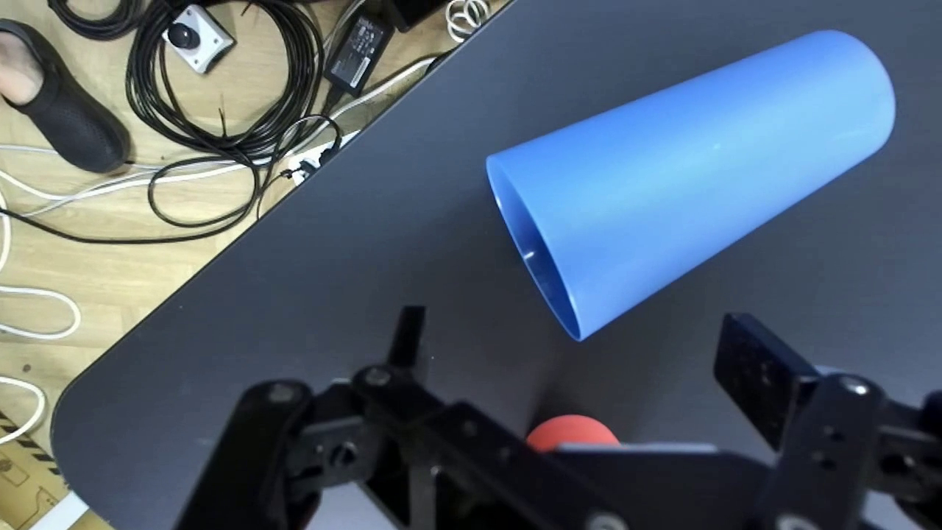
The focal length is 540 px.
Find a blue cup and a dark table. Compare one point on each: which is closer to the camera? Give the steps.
Blue cup: at (692, 176), depth ≈ 20.7 cm
Dark table: at (330, 244), depth ≈ 27.8 cm
Comparison: 20.7 < 27.8
Answer: blue cup
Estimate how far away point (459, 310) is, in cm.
28.9
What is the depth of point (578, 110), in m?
0.266
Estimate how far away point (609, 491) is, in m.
0.081
